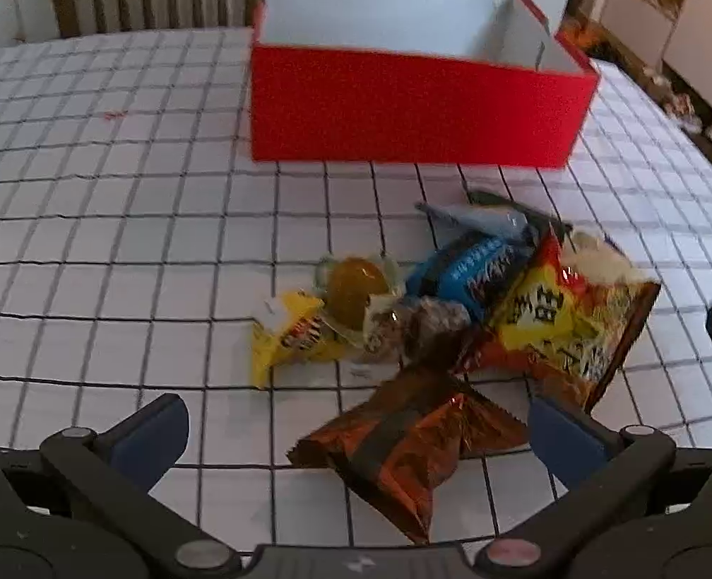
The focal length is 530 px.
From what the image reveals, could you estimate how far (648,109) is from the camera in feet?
1.908

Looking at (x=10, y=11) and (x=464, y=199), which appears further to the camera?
(x=10, y=11)

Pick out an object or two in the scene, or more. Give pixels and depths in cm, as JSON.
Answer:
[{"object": "jelly cup", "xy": [354, 282], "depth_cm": 31.6}, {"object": "red box", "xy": [422, 112], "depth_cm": 39.0}, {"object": "blue packet", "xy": [463, 270], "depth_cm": 31.3}, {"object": "yellow packet", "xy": [293, 334], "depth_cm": 28.1}, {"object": "red-and-yellow bag", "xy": [563, 316], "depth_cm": 26.5}, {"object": "brown foil packet", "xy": [406, 445], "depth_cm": 22.8}]

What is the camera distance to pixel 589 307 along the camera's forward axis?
27.3 centimetres

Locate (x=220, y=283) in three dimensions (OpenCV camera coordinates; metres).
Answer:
(-0.089, -0.003, 0.338)

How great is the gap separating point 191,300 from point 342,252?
0.357 ft

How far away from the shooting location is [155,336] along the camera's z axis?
1.009ft

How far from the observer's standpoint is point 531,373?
0.973ft

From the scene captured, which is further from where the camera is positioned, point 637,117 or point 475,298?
point 637,117

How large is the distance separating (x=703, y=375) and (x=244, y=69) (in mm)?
514

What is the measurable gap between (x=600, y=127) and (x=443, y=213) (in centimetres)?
31.0

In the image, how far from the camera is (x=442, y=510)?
259mm

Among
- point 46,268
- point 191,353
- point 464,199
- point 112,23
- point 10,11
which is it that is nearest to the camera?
point 191,353

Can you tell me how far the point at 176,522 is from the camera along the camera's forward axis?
6.7 centimetres

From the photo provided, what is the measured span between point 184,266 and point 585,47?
111.37 inches

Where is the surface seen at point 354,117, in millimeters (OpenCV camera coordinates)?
(-1, -131, 391)

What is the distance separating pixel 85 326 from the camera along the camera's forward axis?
1.002 ft

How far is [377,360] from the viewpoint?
309mm
